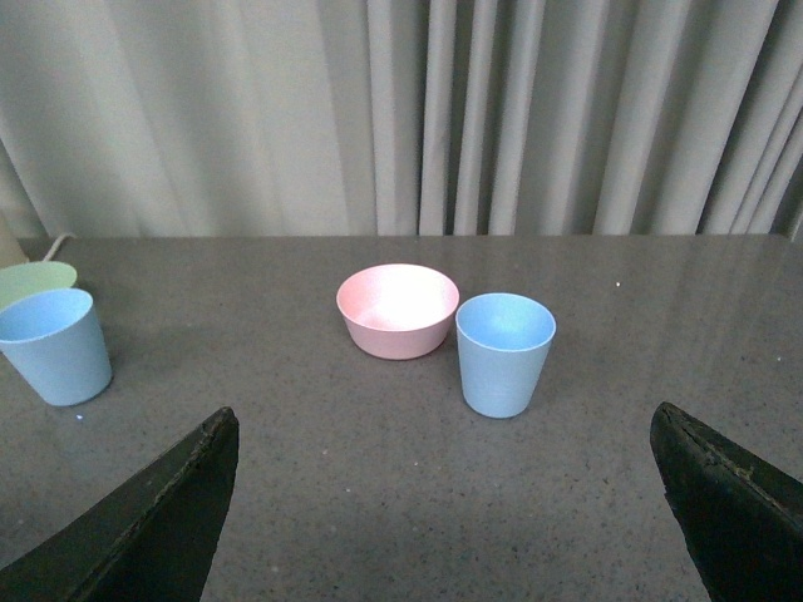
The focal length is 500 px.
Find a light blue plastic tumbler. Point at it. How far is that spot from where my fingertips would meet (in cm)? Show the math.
Where the fingertips would meet: pixel (441, 419), depth ≈ 10.0 cm
Light blue plastic tumbler: pixel (52, 335), depth ≈ 38.7 cm
Forward = object depth − fingertip depth = 38.7 − 10.0 = 28.7 cm
Right of the fingertips ≈ -28.2 cm
Down from the fingertips ≈ 0.0 cm
Straight-line distance = √(forward² + right² + down²) = √(28.7² + (-28.2)² + 0.0²) = 40.2 cm
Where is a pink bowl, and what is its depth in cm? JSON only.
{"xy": [397, 306], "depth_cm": 54.2}
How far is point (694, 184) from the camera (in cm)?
65.1
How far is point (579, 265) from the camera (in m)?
0.639
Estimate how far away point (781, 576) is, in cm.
7.0
